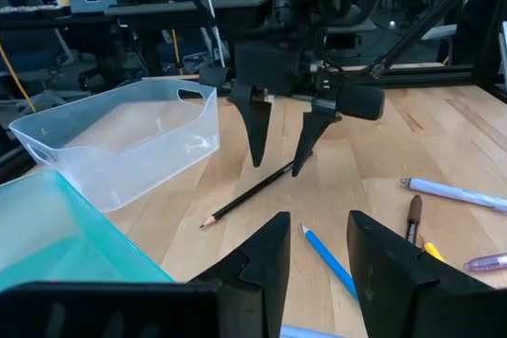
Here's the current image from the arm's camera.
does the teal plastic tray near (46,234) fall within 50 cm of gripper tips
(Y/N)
Y

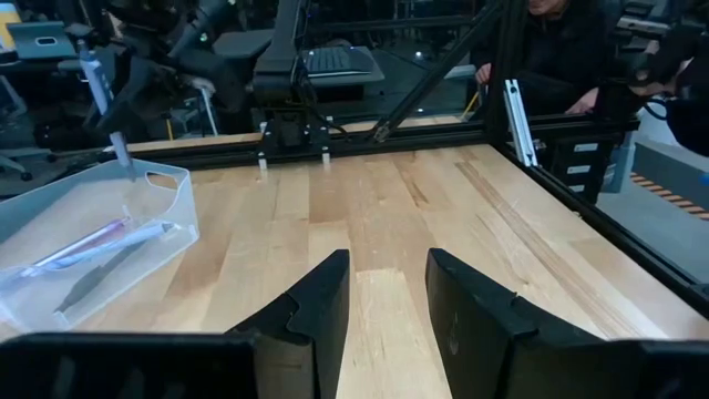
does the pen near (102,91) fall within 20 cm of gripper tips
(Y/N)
N

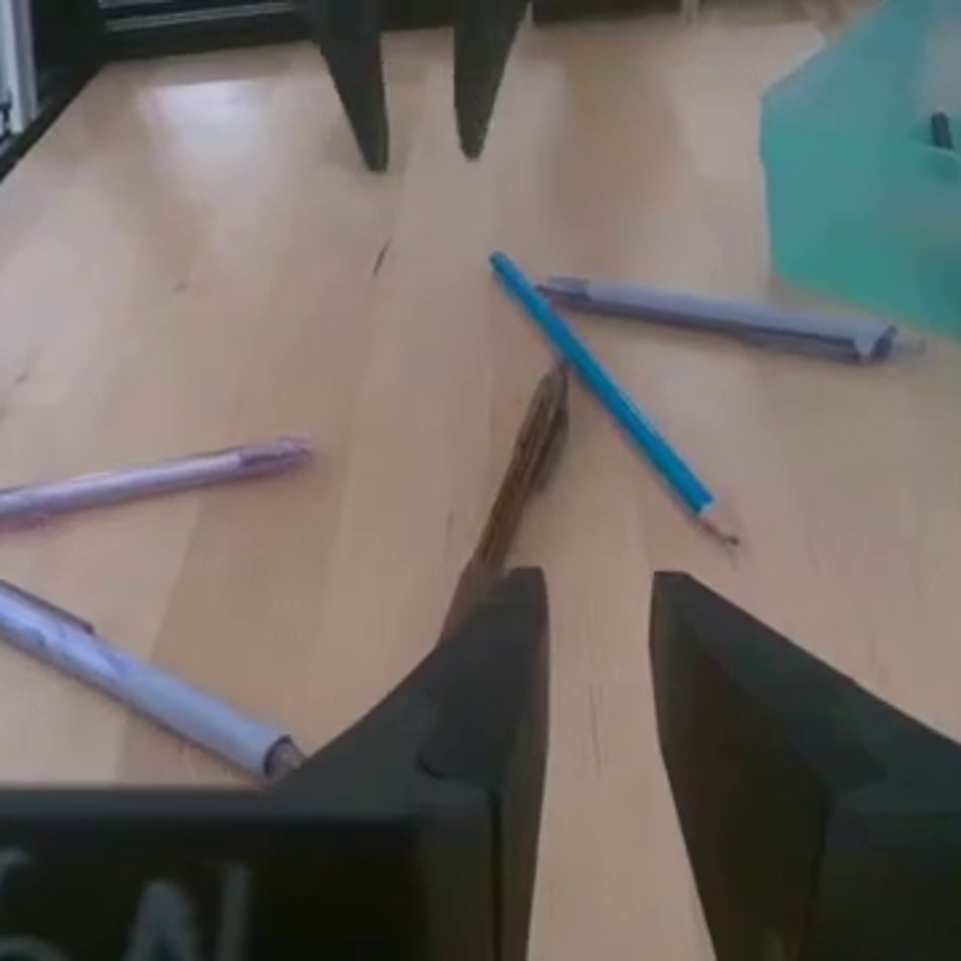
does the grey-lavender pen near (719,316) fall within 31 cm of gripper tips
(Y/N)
Y

